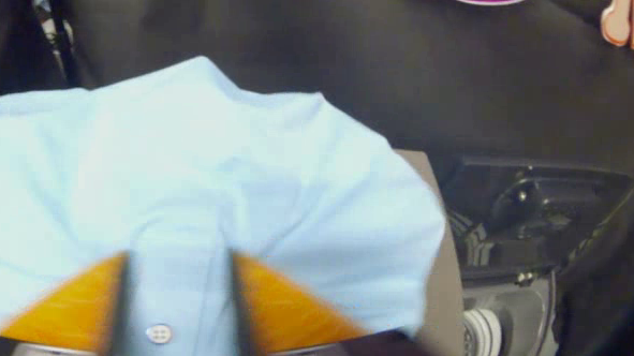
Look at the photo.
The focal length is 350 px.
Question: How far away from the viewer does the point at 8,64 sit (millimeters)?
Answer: 215

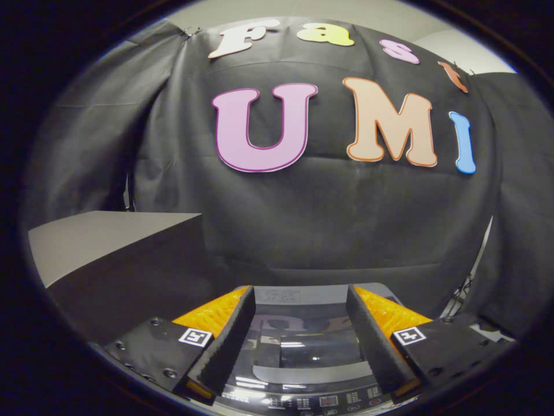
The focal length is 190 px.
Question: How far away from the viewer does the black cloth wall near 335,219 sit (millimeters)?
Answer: 450

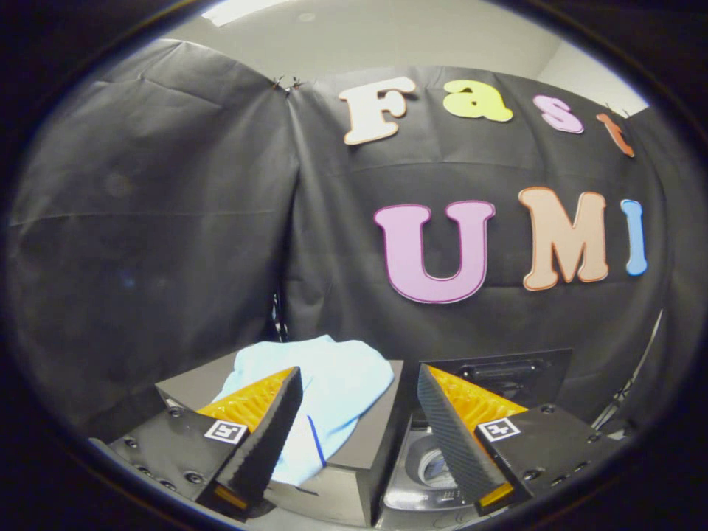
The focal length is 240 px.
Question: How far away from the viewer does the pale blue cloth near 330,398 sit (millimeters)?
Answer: 270

